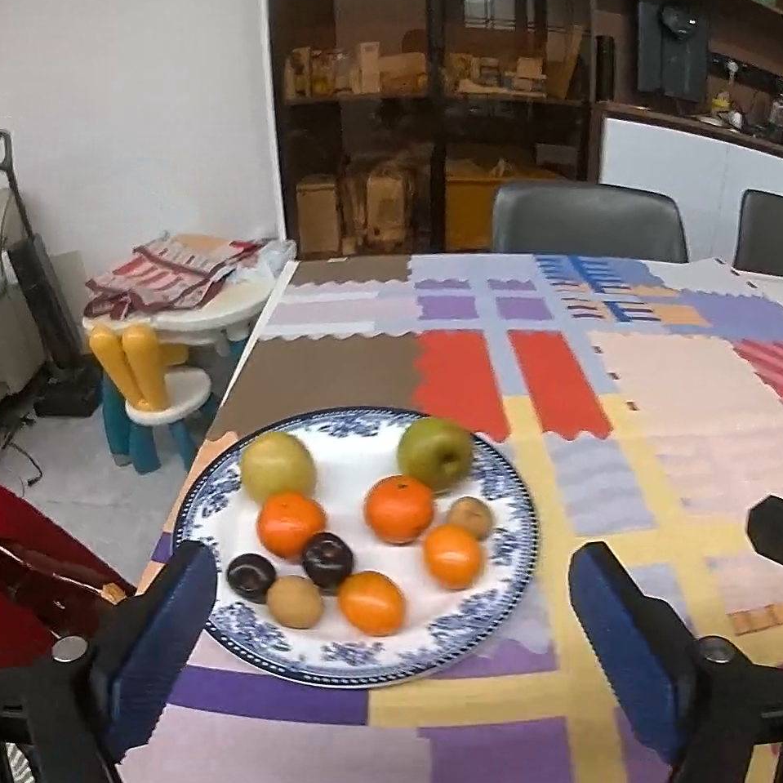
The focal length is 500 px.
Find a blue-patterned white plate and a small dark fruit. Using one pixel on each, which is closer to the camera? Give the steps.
Blue-patterned white plate: at (350, 441), depth ≈ 35.9 cm
Small dark fruit: at (327, 558), depth ≈ 24.4 cm
Depths: 24.4 < 35.9
Answer: small dark fruit
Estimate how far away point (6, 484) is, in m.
1.346
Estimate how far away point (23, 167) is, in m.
1.354
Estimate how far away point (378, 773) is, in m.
0.181
